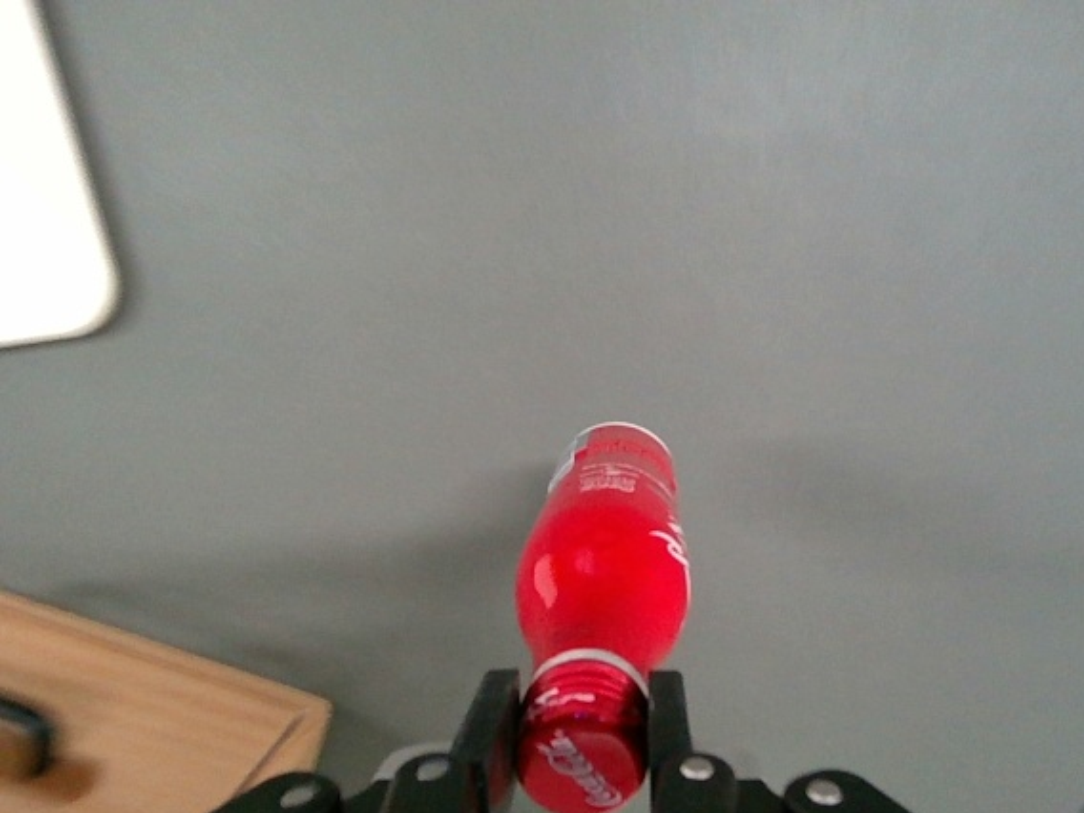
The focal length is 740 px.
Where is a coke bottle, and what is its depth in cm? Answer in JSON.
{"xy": [607, 558], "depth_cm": 17.9}
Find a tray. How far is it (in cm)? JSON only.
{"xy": [42, 210], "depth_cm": 40.4}
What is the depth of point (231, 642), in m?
0.486
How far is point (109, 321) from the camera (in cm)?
43.4
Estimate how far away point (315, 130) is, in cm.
40.8
